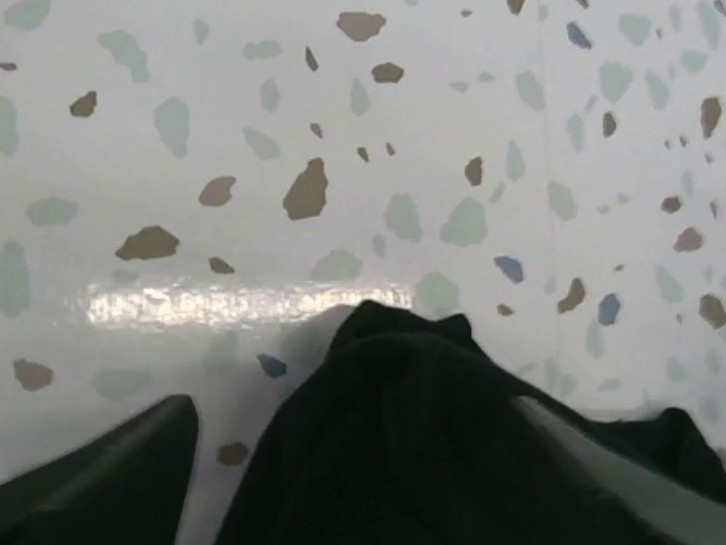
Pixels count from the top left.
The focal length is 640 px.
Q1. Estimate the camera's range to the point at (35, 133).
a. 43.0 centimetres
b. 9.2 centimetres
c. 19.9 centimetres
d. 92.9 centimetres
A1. c

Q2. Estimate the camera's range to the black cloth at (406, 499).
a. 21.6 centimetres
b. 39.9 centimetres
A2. a

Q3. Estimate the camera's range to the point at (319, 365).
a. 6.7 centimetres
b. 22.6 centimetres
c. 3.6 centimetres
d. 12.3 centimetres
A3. b

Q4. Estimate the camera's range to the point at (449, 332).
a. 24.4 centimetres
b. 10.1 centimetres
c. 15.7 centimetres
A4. a

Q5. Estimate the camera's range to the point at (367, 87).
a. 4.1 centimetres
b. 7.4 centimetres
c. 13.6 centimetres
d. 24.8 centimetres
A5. d

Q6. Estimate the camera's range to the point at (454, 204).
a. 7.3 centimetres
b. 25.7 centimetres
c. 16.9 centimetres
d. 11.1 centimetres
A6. b

